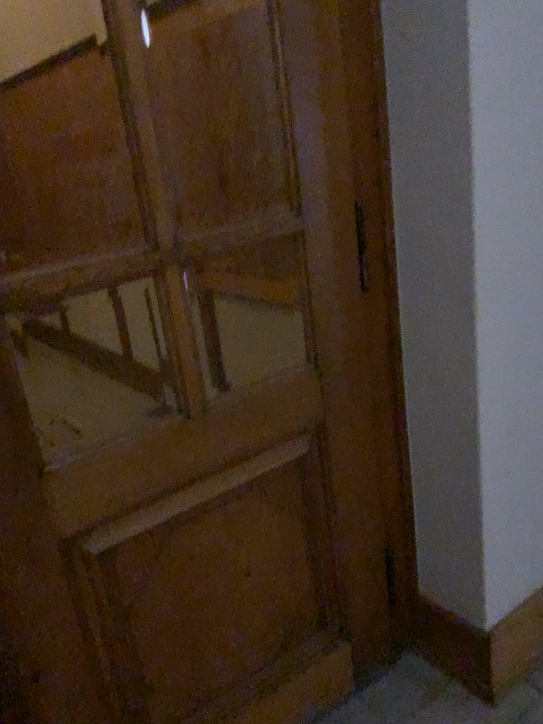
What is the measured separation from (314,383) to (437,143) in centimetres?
64

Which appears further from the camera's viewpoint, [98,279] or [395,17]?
[395,17]

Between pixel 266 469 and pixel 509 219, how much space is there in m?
0.85

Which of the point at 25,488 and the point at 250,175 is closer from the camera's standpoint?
the point at 25,488

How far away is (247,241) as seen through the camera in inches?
118

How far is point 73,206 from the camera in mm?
4865

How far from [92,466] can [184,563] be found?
354mm

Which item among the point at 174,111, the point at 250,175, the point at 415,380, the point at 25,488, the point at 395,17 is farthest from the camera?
the point at 174,111

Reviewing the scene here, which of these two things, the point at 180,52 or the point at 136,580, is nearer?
the point at 136,580

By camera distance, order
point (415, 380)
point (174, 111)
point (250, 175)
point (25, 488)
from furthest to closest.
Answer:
point (174, 111) → point (250, 175) → point (415, 380) → point (25, 488)

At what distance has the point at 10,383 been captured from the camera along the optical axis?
1.25 metres

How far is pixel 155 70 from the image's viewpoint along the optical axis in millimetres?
3293

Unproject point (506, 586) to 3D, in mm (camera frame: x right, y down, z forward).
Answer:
(679, 648, 1953)

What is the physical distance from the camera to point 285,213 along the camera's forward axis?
281 centimetres

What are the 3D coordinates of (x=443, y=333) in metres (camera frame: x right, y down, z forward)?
(0.43, -0.07, 1.70)

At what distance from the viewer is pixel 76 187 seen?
4726 mm

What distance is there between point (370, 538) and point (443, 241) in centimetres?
87

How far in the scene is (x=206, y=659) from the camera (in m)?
1.66

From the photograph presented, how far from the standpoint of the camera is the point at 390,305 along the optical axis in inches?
70.8

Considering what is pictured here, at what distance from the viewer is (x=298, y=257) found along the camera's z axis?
160 cm

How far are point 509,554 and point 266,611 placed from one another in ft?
2.38

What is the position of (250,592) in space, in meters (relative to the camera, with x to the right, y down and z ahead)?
(-0.05, 0.59, 1.71)

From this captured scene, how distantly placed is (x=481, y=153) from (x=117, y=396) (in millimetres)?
3789
